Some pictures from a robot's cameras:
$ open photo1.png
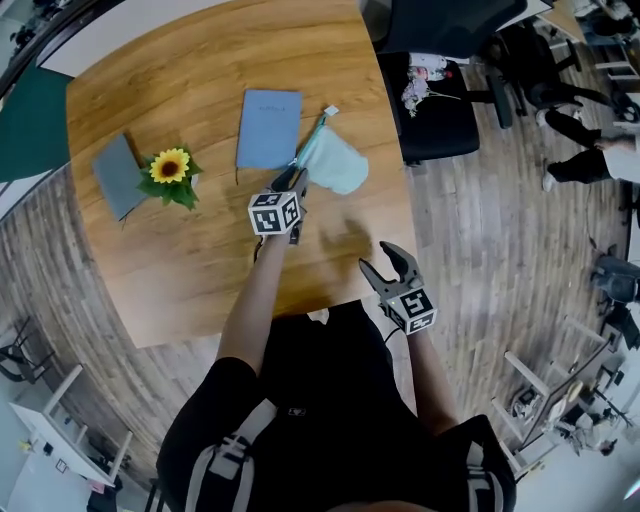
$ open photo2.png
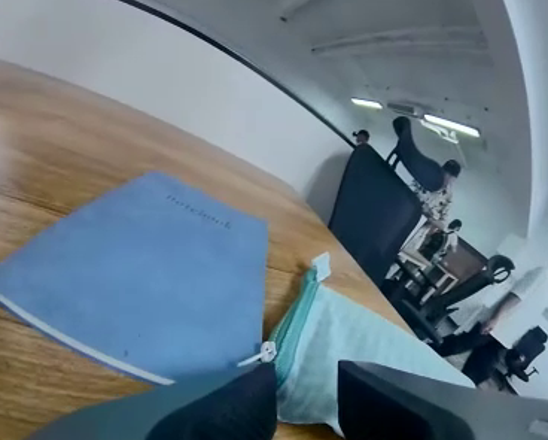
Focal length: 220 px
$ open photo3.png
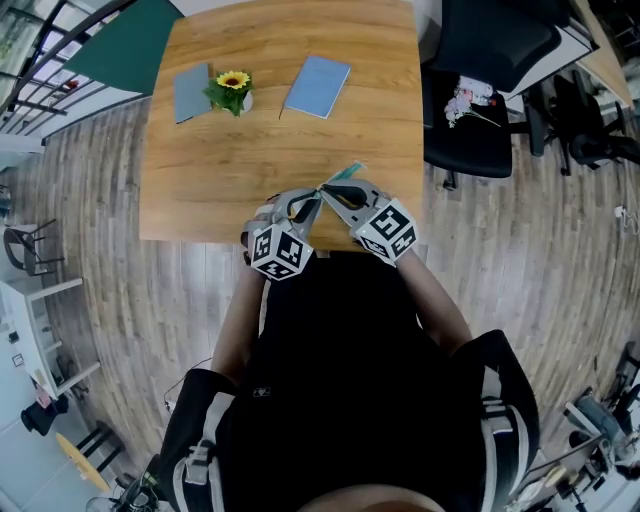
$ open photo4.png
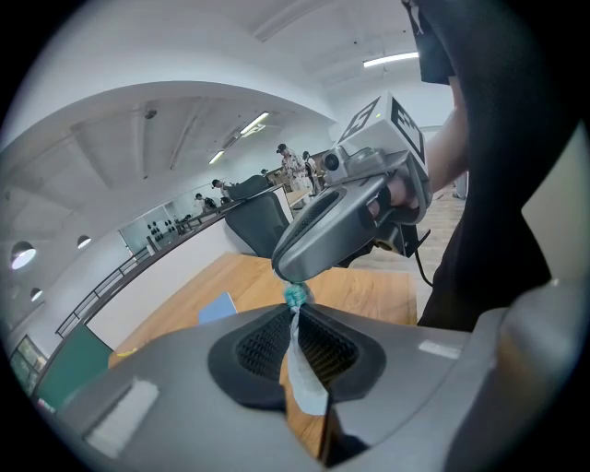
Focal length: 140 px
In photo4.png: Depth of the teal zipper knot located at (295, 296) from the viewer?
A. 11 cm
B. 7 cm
A.
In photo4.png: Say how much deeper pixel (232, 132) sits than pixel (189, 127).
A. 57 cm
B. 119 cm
B.
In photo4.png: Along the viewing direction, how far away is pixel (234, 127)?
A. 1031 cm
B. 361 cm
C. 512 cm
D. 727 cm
B.
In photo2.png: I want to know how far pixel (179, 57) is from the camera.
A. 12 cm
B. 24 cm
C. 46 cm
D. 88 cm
C.
